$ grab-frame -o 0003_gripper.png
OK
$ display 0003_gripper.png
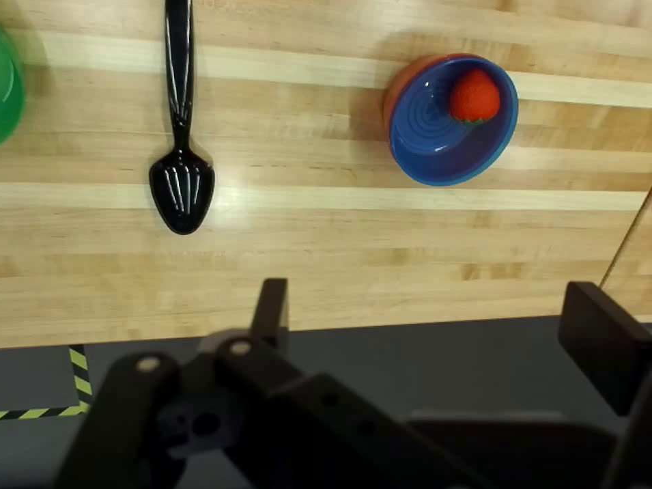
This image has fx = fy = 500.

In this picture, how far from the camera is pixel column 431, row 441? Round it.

8 cm.

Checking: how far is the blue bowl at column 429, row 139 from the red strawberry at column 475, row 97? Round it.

7 cm.

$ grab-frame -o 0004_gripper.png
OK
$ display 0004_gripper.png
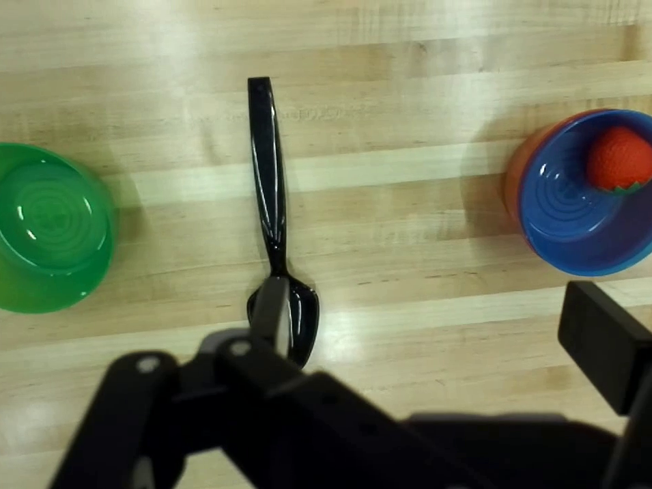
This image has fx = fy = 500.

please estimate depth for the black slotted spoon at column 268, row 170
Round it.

37 cm.

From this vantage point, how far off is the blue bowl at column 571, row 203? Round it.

40 cm.

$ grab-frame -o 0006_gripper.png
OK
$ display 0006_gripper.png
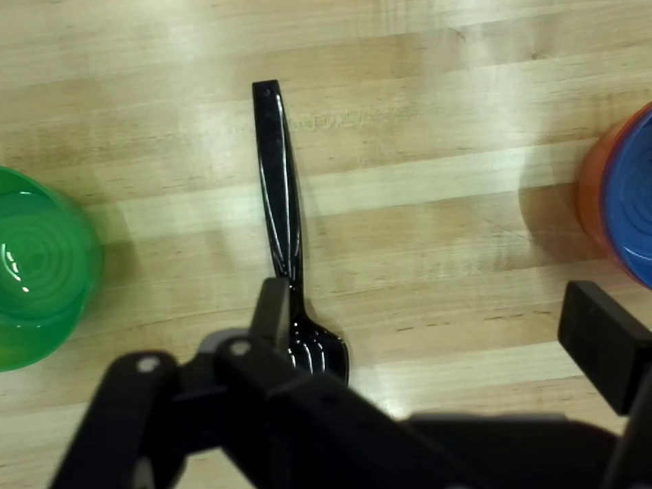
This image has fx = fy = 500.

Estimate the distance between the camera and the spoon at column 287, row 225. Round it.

31 cm.

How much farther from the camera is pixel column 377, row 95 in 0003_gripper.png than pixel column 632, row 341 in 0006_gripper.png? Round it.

35 cm.

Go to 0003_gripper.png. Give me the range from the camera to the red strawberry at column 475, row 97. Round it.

43 cm.

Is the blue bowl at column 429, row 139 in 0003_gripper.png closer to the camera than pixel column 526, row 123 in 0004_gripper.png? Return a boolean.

False

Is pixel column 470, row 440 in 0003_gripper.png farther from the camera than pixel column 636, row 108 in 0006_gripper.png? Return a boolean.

False

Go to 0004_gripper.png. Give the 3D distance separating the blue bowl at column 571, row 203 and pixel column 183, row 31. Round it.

32 cm.

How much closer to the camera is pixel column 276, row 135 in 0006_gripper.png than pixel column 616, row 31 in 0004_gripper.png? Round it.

7 cm.

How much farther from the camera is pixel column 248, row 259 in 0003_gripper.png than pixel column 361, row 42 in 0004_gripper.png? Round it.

17 cm.

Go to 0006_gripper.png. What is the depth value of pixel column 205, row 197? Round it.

32 cm.

